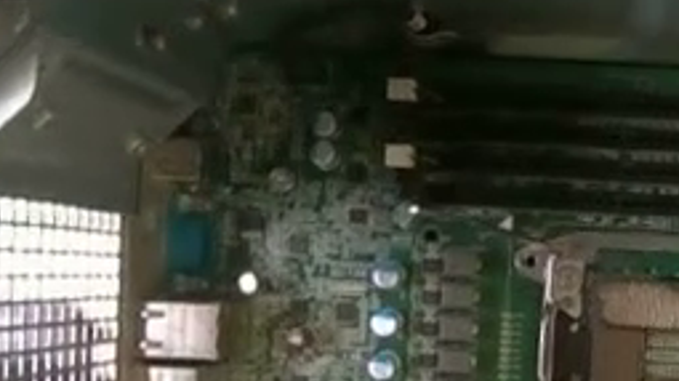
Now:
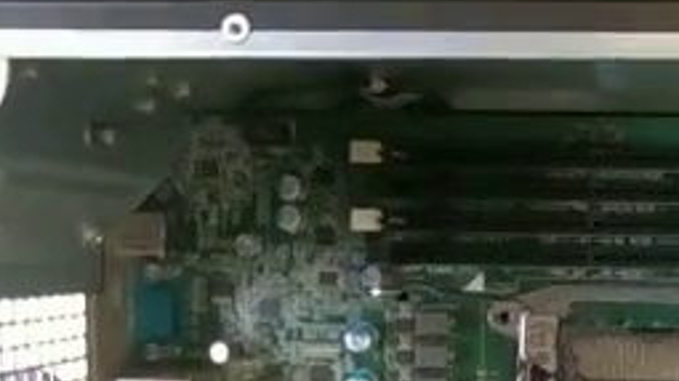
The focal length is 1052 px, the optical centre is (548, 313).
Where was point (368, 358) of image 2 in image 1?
[395, 296]
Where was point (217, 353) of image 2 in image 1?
[245, 283]
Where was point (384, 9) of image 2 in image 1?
out of view
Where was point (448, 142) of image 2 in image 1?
[483, 86]
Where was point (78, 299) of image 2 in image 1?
[114, 218]
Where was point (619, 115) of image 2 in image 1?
[652, 66]
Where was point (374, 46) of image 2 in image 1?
out of view
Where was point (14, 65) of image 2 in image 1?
out of view
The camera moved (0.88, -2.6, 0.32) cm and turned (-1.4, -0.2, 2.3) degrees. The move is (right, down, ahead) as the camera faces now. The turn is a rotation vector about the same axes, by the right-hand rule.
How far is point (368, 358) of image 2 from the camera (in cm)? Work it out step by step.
Match in image 1: (395, 296)
Lens distortion: small
Corrected for the turn = (395, 296) rotated by (1.4, 0.2, -2.3) degrees = (398, 276)
Shift in y = 276 − 358 = -82 px
Pixels from centre = 276 − 313 = -37 px
Depth = (focal length × move down − pixels from centre × move ahead) ÷ shift = (1052 × (-2.6) − (-37) × 0.32) ÷ (-82) = (-2735.2 − (-11.84)) ÷ (-82) = -2723.36 ÷ (-82) = 33.2 cm
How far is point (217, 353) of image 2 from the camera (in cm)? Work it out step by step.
Match in image 1: (245, 283)
Lens distortion: small
Corrected for the turn = (245, 283) rotated by (1.4, 0.2, -2.3) degrees = (247, 269)
Shift in y = 269 − 353 = -84 px
Pixels from centre = 269 − 313 = -44 px
Depth = (focal length × move down − pixels from centre × move ahead) ÷ shift = (1052 × (-2.6) − (-44) × 0.32) ÷ (-84) = (-2735.2 − (-14.08)) ÷ (-84) = -2721.12 ÷ (-84) = 32.4 cm
